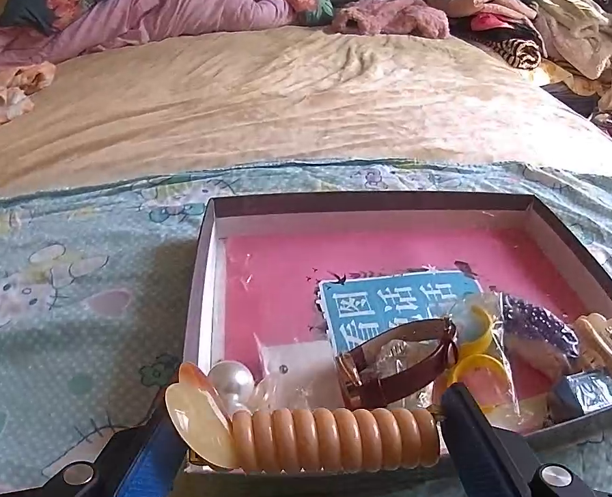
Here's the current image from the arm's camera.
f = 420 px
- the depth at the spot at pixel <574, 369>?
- 0.213 metres.
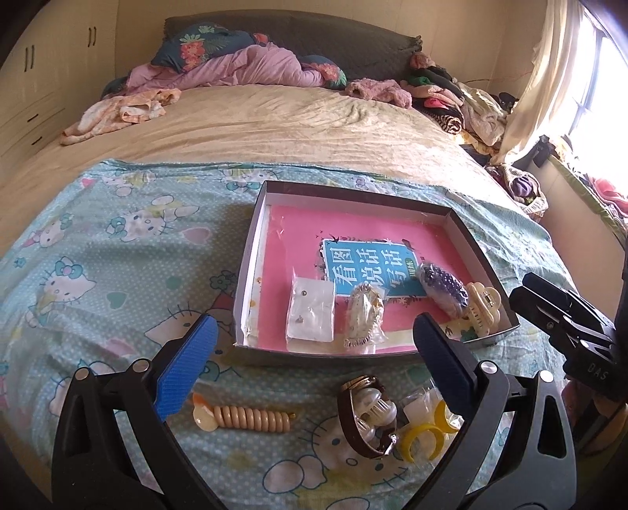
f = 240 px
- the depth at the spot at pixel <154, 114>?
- 0.609 metres.
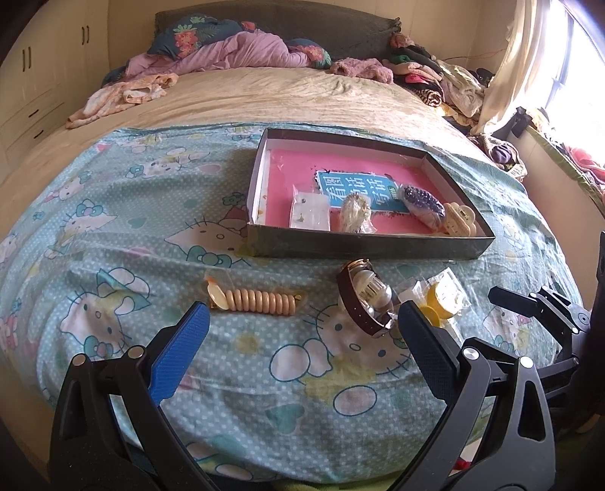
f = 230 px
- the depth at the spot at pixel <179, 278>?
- 0.185 metres.
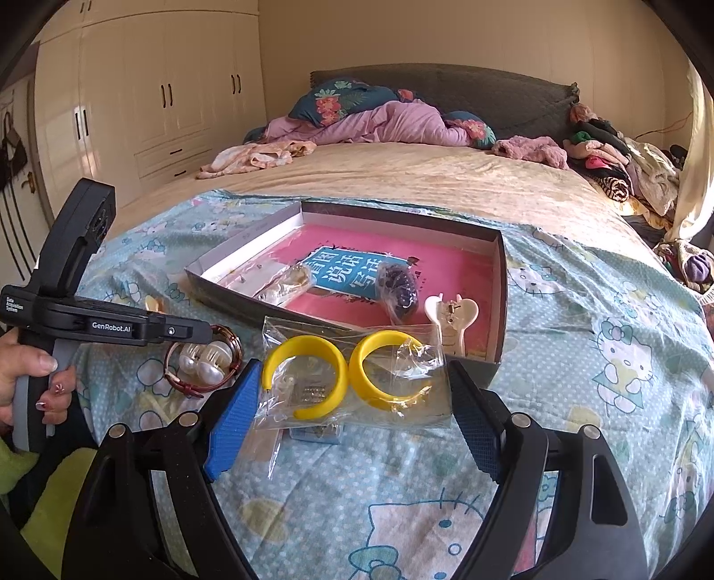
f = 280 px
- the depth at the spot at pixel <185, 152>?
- 1.822 metres.
